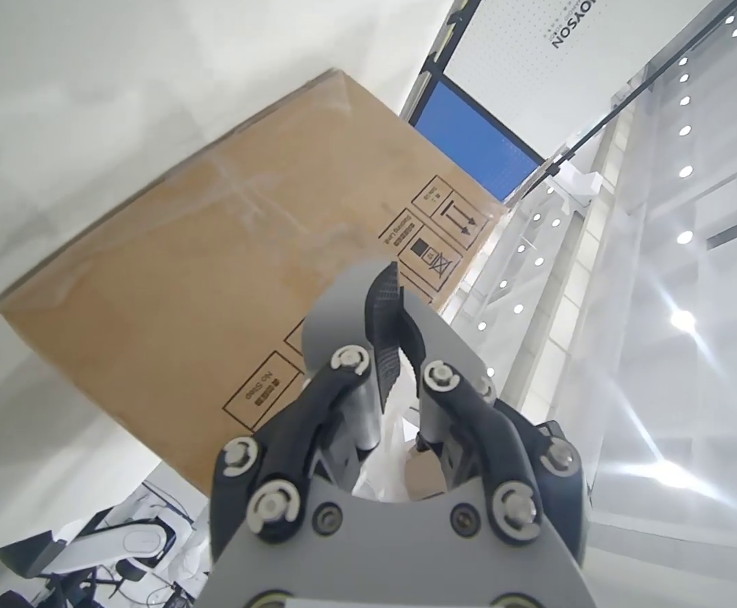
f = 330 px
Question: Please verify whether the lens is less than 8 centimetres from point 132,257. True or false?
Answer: false

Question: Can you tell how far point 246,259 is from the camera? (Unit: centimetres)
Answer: Maybe 16.8 centimetres.

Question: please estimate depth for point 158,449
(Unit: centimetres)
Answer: 14.0 centimetres or so.

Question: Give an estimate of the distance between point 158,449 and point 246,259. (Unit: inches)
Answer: About 3.5 inches, straight-line.

